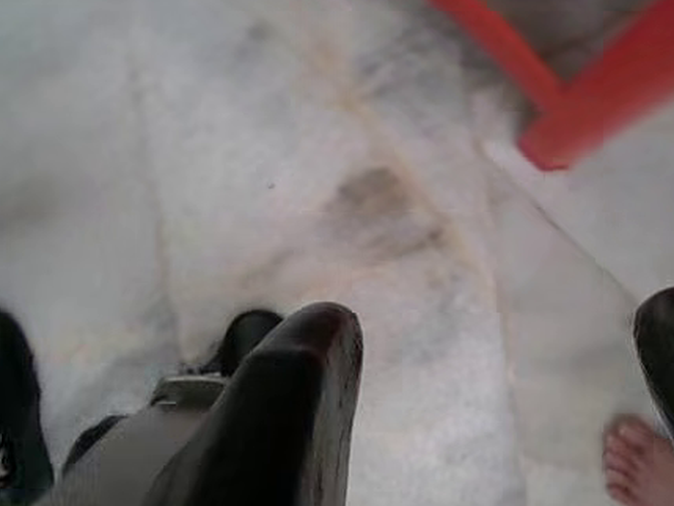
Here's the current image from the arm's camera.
The z-distance from the camera to the spot at pixel x=582, y=324 is 62.7 cm.
Relative to the camera, the spot at pixel x=382, y=236 sits at a depth of 62.4 cm.
The depth of the spot at pixel x=483, y=194 is 62.3 cm.
The photo places the spot at pixel x=492, y=417 at a depth of 62.8 cm.
The distance from the camera to the spot at pixel x=217, y=348 is 62.6 cm.
As the crow flies, the spot at pixel x=582, y=324 to the spot at pixel x=483, y=194 is 16.9 cm.
The depth of the spot at pixel x=465, y=494 is 63.1 cm.
